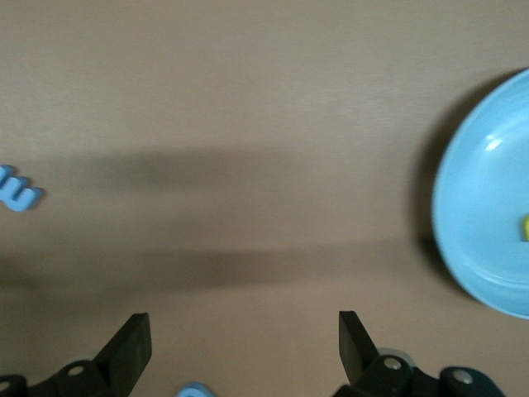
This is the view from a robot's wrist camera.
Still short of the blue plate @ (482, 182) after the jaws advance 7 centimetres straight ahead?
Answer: Yes.
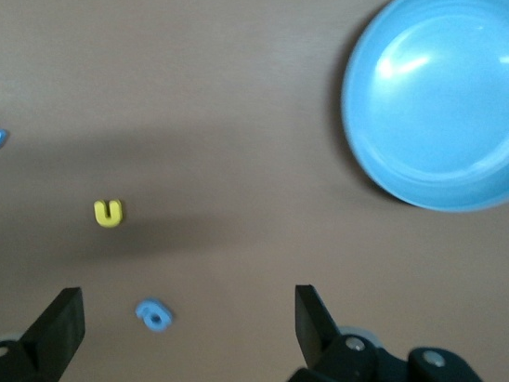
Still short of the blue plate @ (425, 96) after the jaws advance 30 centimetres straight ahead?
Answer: No.
